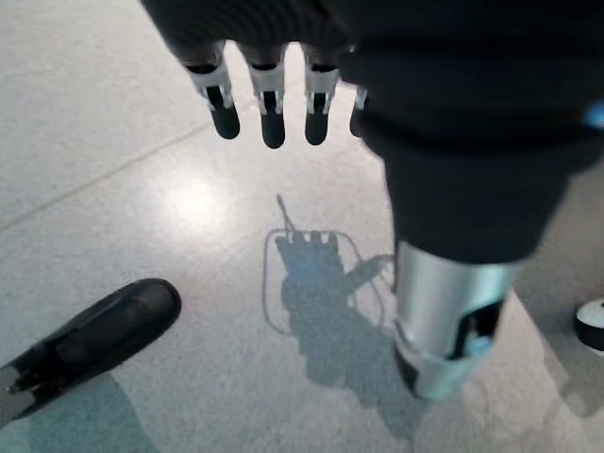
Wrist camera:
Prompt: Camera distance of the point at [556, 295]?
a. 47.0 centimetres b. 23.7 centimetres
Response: a.

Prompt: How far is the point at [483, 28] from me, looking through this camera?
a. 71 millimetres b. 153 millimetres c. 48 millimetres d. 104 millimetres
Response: a.

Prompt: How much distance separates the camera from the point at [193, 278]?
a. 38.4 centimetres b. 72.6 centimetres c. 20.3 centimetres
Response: a.

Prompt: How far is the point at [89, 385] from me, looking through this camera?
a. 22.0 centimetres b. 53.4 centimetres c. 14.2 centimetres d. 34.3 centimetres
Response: d.

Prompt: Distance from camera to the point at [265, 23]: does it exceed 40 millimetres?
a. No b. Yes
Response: b.

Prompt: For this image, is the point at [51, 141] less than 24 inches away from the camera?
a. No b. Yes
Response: b.

